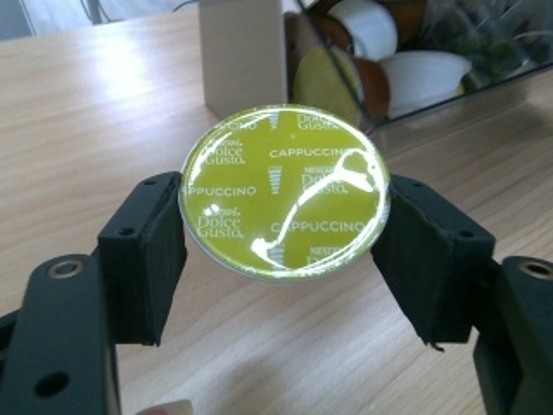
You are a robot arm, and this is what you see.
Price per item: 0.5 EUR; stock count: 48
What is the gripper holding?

It is holding a green-lidded Cappuccino capsule between its two jaws.

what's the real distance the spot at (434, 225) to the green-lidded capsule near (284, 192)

Approximately 0.033 metres

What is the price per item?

The price per item is 0.5 EUR.

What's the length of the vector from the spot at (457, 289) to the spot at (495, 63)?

Approximately 0.233 metres

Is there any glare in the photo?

Yes, bright light reflects off the shiny green lid.

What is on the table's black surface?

The table is light wood, not black.

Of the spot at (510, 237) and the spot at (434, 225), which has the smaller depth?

The spot at (434, 225)

